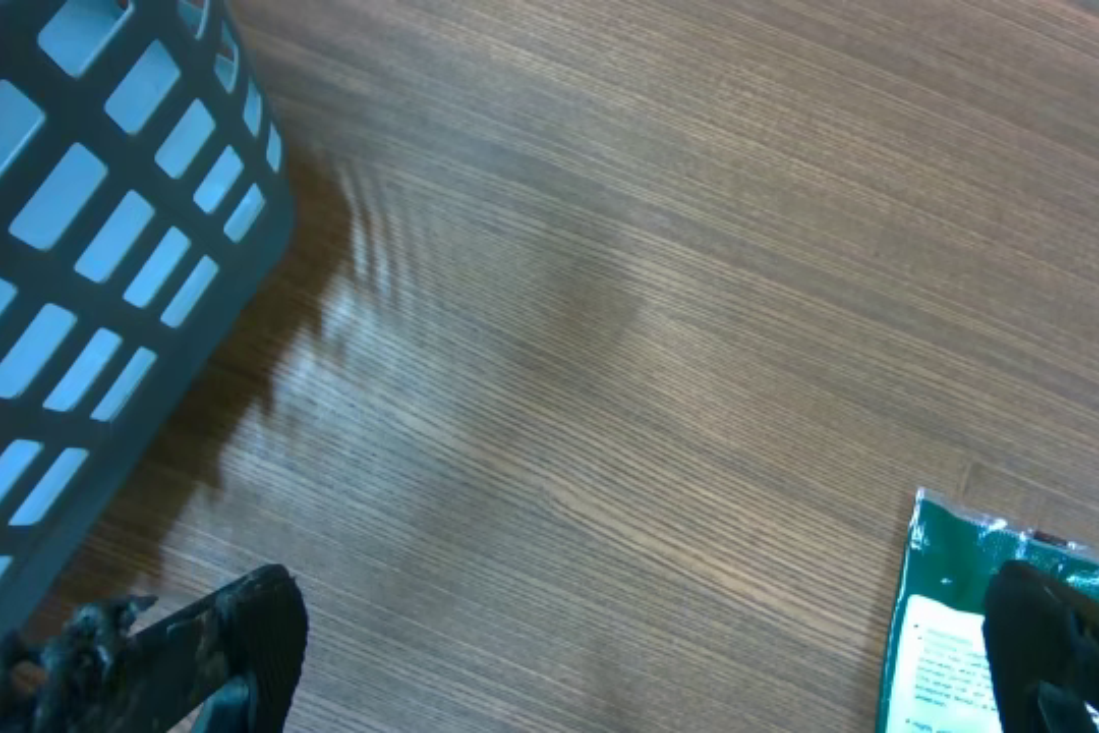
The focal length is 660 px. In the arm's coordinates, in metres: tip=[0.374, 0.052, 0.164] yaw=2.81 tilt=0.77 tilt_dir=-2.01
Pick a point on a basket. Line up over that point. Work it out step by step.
Basket: at (143, 192)
Spot straight below the gripper: (600, 585)
Offset right in the picture: about -0.136 m
Offset up in the picture: about 0.106 m
Picture right, in the arm's axes = (cos(yaw), sin(yaw)) = (cos(2.81), sin(2.81)) = (-0.946, 0.326)
Picture up, in the arm's axes = (-sin(yaw), cos(yaw)) = (-0.326, -0.946)
Move = offset right * picture right + offset up * picture up = -0.136 * (-0.946, 0.326) + 0.106 * (-0.326, -0.946) = (0.094, -0.145) m
Goal = tip + move = (0.374, 0.052) + (0.094, -0.145) = (0.468, -0.093) m
Length of the move = sqrt(0.094^2 + (-0.145)^2) = 0.173 m
Already lined up (within 0.02 m)? 0.173 >= 0.02, so no
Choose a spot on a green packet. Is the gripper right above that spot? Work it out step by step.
Green packet: at (935, 699)
Spot straight below the gripper: (600, 585)
Offset right in the picture: about 0.132 m
Offset up in the picture: about -0.041 m
Picture right, in the arm's axes = (cos(yaw), sin(yaw)) = (cos(2.81), sin(2.81)) = (-0.946, 0.326)
Picture up, in the arm's axes = (-sin(yaw), cos(yaw)) = (-0.326, -0.946)
Move = offset right * picture right + offset up * picture up = 0.132 * (-0.946, 0.326) + (-0.041) * (-0.326, -0.946) = (-0.112, 0.082) m
Goal = tip + move = (0.374, 0.052) + (-0.112, 0.082) = (0.262, 0.134) m
Length of the move = sqrt((-0.112)^2 + 0.082^2) = 0.139 m
Lined up (within 0.02 m)? 0.139 >= 0.02, so no
